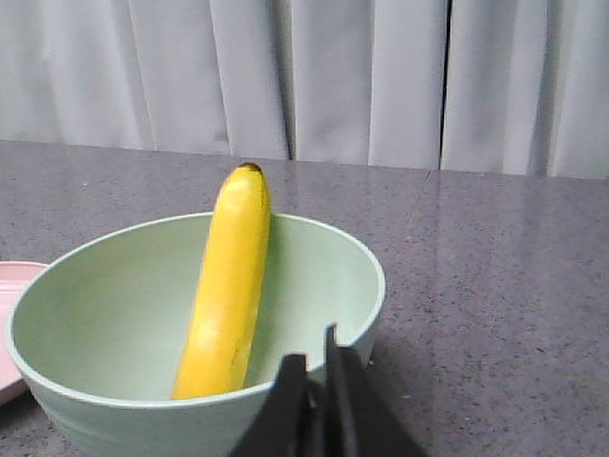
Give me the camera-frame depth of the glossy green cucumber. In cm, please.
I can't see the glossy green cucumber here.
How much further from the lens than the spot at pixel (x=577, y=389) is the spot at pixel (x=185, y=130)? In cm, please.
46.7 cm
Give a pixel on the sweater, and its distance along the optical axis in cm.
This photo doesn't show any sweater.
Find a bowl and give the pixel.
(x=99, y=306)
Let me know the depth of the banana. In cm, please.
37.7 cm
